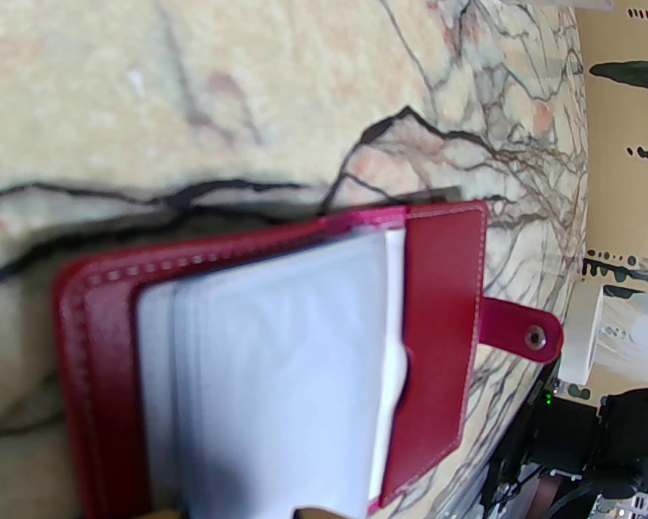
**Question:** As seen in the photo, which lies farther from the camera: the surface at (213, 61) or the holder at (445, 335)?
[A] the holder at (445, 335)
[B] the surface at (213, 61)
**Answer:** A

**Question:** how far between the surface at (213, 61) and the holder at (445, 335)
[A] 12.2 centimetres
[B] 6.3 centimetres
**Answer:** A

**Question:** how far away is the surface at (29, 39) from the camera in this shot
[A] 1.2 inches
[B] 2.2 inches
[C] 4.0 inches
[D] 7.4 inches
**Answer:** B

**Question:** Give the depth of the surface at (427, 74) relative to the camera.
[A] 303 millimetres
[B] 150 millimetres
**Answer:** B

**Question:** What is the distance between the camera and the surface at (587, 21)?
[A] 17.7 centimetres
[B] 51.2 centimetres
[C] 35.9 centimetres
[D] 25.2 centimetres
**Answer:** B

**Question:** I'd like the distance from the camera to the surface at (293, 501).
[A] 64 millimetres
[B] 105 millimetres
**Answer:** B

